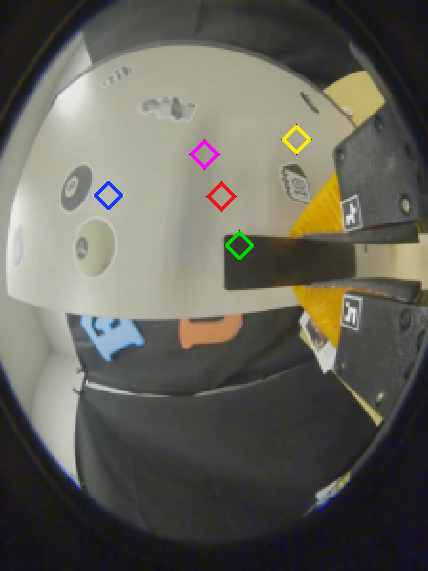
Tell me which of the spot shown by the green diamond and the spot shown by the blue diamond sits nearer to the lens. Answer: The spot shown by the green diamond
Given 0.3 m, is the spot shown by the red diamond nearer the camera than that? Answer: Yes
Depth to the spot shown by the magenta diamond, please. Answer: 0.150 m
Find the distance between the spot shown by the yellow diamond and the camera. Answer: 0.159 m
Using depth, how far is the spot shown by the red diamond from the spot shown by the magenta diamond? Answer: 0.050 m
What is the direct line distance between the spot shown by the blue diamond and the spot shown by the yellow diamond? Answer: 0.248 m
